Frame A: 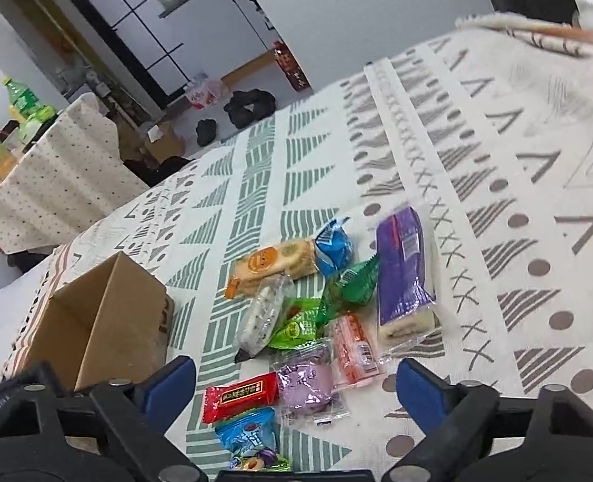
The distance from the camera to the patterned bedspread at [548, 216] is 10.1 inches.
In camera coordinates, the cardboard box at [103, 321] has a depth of 12.8 inches.
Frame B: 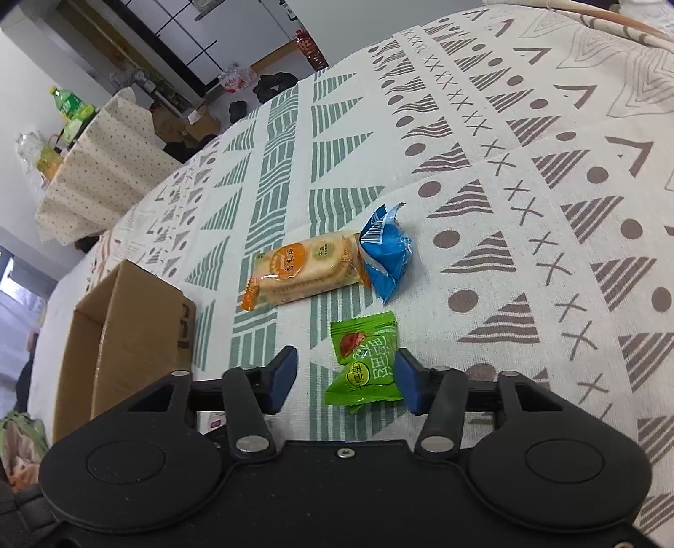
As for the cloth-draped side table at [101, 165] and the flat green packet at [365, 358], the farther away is the cloth-draped side table.
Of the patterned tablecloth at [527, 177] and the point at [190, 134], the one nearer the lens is the patterned tablecloth at [527, 177].
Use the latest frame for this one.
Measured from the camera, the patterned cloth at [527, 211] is 6.9 inches away.
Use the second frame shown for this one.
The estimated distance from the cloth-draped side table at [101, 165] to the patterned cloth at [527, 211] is 38.8 inches.
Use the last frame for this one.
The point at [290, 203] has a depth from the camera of 11.7 inches.
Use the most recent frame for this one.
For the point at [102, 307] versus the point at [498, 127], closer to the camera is the point at [498, 127].
